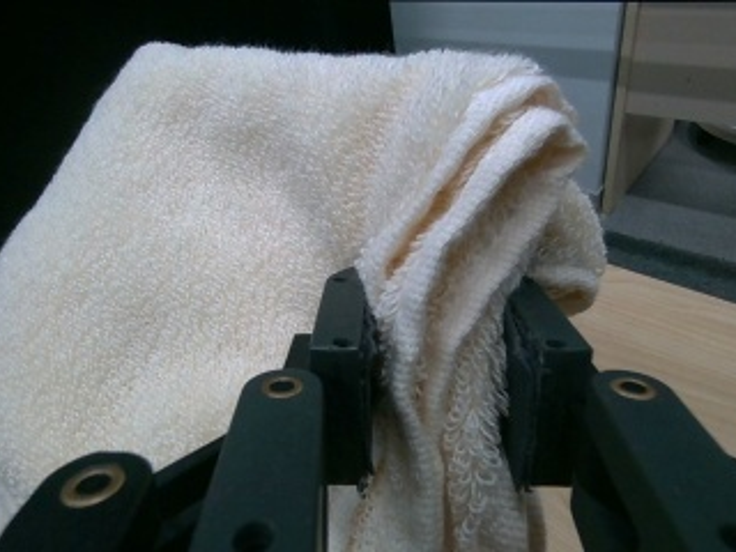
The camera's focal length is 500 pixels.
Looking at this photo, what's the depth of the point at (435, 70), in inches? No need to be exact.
~3 inches

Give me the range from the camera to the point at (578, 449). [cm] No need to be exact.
~7 centimetres

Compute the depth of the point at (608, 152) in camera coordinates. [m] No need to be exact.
~1.36 metres

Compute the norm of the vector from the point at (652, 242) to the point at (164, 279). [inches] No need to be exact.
~58 inches

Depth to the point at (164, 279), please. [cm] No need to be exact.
~12 centimetres

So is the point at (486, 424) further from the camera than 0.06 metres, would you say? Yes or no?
Yes

